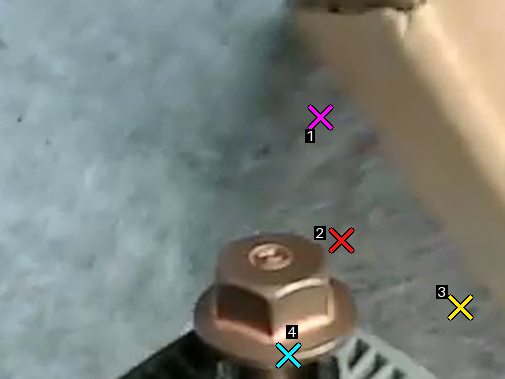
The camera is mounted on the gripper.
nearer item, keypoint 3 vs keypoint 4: keypoint 4
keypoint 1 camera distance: 15.1 centimetres
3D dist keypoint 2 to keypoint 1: 2.3 centimetres
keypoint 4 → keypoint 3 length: 6.3 centimetres
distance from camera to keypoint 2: 15.6 centimetres
